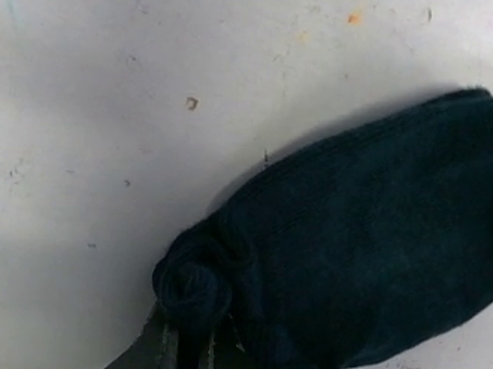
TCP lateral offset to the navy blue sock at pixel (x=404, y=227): right by 2.3in
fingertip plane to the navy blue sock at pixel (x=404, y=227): 1.2in
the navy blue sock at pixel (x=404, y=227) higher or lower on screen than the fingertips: higher
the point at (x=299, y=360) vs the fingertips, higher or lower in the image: lower
